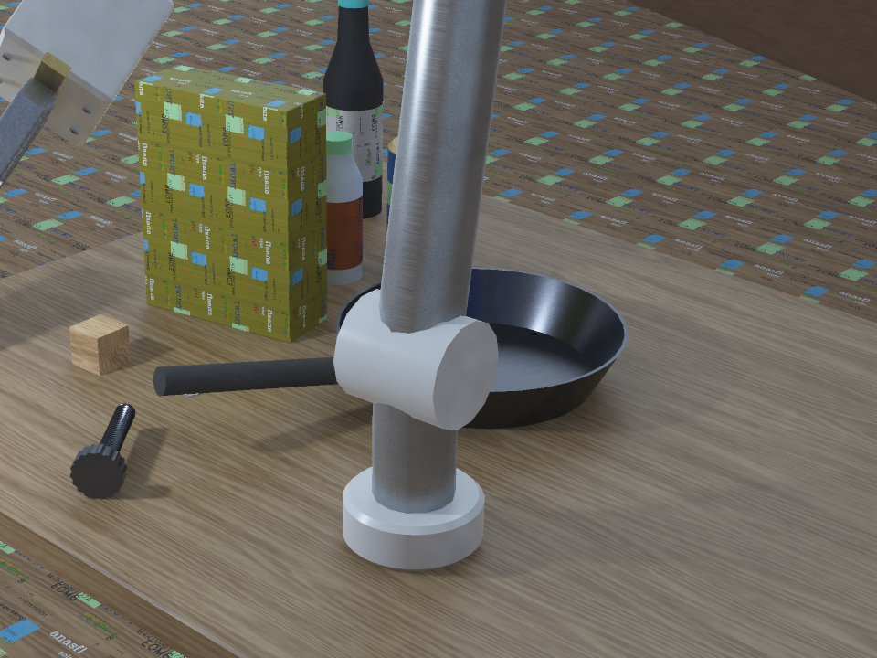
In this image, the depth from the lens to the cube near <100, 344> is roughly 4.5 ft.
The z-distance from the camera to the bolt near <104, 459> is 3.9 ft.
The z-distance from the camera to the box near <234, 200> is 4.6 ft.
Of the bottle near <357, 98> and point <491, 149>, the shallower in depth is the bottle near <357, 98>.
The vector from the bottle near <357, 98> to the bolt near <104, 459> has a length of 1.9 ft.
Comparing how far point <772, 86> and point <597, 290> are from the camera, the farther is point <772, 86>.
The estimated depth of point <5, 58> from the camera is 2.5 ft.
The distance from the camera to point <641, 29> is 18.7 ft.
